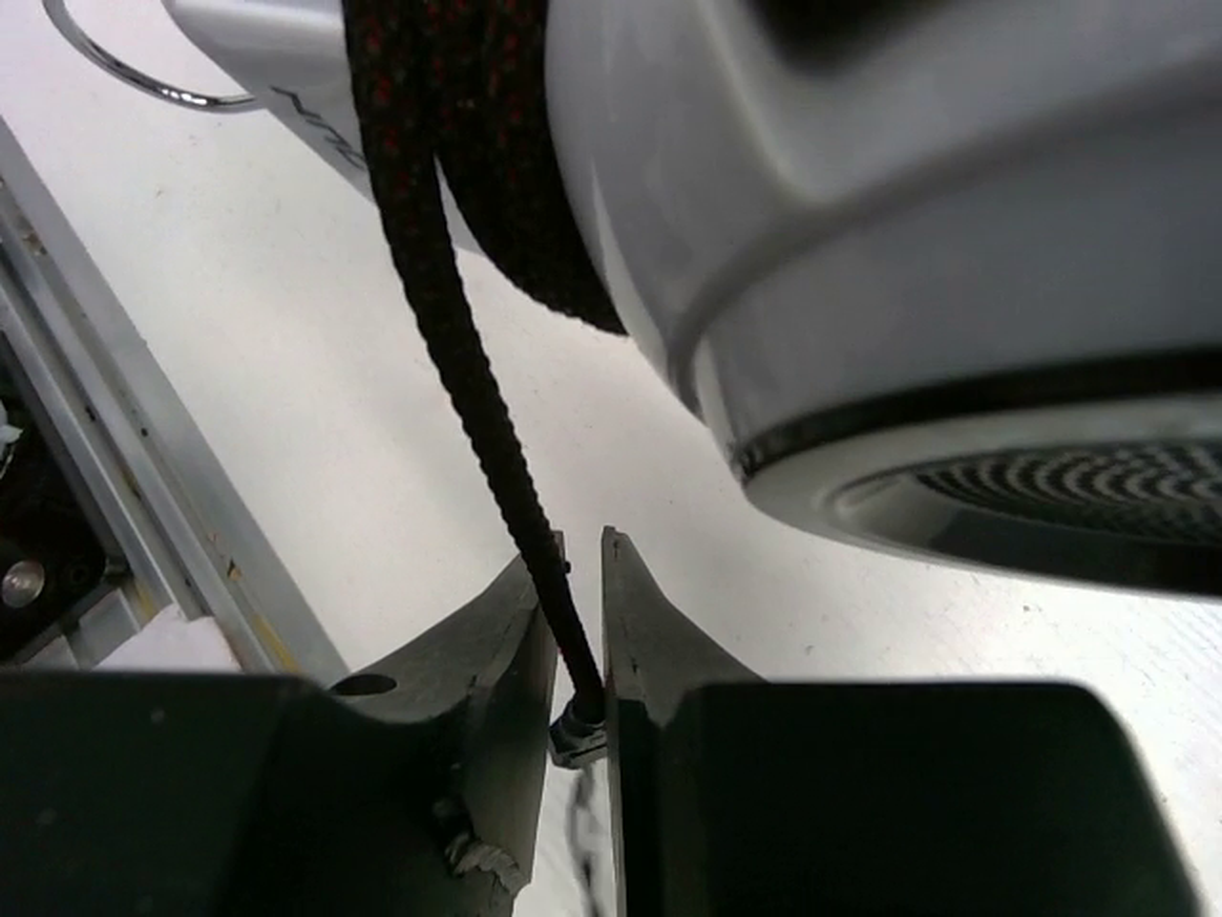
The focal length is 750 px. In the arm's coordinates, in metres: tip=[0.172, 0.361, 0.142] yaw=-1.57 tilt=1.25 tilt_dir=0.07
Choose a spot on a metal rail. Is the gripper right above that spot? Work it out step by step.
Metal rail: at (96, 440)
Spot straight below the gripper: (660, 637)
Error right in the image ≈ -0.261 m
Error up in the image ≈ 0.093 m
Image right, in the arm's axes = (cos(yaw), sin(yaw)) = (cos(-1.57), sin(-1.57)) = (0.001, -1.000)
Image up, in the arm's axes = (-sin(yaw), cos(yaw)) = (1.000, 0.001)
Move = error right * image right + error up * image up = -0.261 * (0.001, -1.000) + 0.093 * (1.000, 0.001) = (0.093, 0.261) m
New position = tip + move = (0.172, 0.361) + (0.093, 0.261) = (0.265, 0.622) m
Distance to move = sqrt(0.093^2 + 0.261^2) = 0.277 m
Lined up (within 0.02 m)? 0.277 >= 0.02, so no
